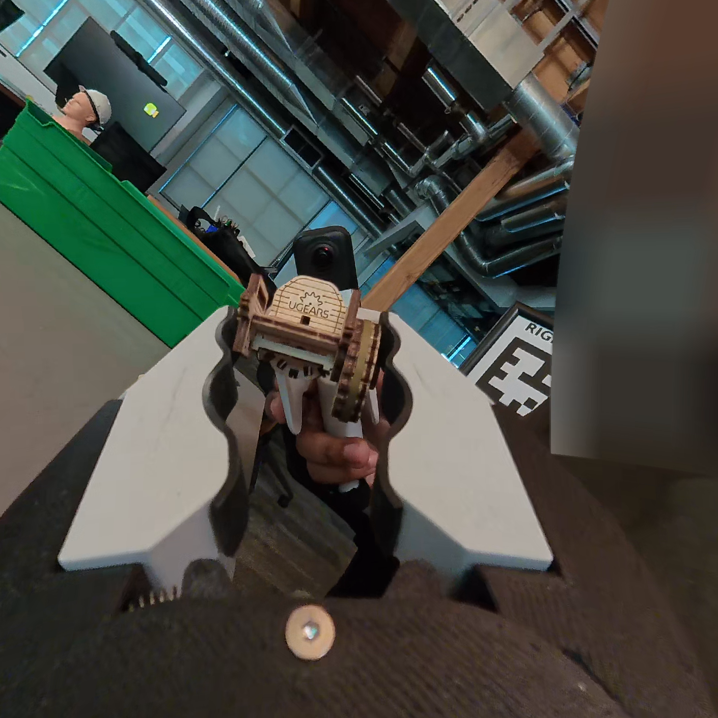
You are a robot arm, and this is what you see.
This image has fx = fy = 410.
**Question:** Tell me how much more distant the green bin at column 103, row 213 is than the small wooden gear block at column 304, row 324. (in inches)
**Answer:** 10.8 inches

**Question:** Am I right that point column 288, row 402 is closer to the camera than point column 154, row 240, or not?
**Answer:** yes

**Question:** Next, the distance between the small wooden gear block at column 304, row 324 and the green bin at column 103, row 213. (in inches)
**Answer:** 15.9 inches

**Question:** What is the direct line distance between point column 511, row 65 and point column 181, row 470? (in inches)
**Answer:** 117.5 inches

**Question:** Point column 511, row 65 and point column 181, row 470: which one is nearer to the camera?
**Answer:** point column 181, row 470

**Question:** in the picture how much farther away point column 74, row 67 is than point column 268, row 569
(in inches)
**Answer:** 102.9 inches

